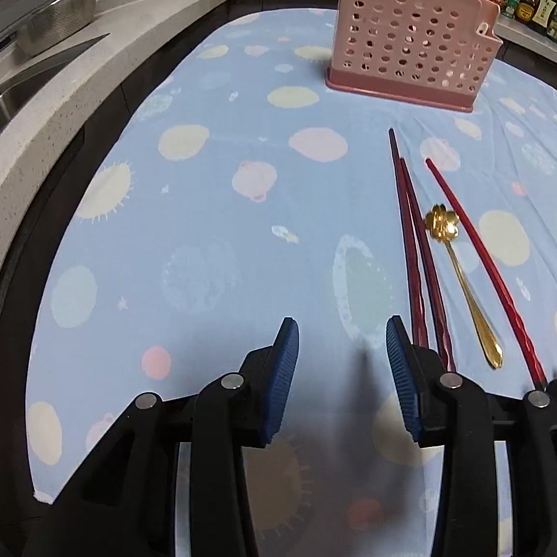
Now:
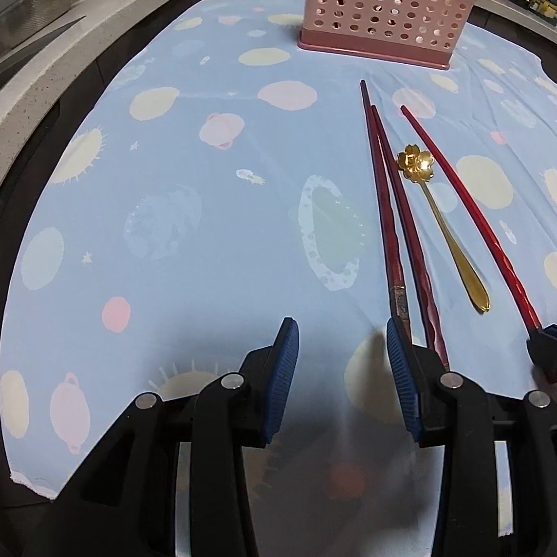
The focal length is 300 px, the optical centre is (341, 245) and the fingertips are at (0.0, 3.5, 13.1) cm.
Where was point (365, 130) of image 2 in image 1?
[395, 186]
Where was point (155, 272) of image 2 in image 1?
[195, 326]
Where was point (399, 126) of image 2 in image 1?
[426, 181]
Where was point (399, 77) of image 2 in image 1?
[425, 125]
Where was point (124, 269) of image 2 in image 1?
[162, 320]
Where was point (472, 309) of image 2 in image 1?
[486, 365]
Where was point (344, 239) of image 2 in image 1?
[375, 301]
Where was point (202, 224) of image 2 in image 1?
[240, 283]
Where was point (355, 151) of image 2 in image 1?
[385, 211]
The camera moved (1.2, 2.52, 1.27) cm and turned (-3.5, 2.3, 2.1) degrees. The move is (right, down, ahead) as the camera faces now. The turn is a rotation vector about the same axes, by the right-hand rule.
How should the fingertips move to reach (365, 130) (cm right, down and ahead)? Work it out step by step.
Same point in image 1: (395, 186)
Lens distortion: too large to triangulate
Depth by eye ≈ 21.4 cm
Right of the camera ≈ 1.8 cm
Down from the camera ≈ -8.7 cm
Offset = (right, down, depth) - fingertips = (1.8, -8.7, 21.4) - (0.0, 3.5, 13.1) = (1.8, -12.2, 8.3) cm
Would closing now pinch that exact spot? no
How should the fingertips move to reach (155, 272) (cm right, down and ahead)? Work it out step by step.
Same point in image 1: (195, 326)
Lens distortion: too large to triangulate
Depth by eye ≈ 13.8 cm
Right of the camera ≈ -10.0 cm
Down from the camera ≈ 1.5 cm
Offset = (right, down, depth) - fingertips = (-10.0, 1.5, 13.8) - (0.0, 3.5, 13.1) = (-10.0, -2.0, 0.7) cm
Would closing now pinch that exact spot? no
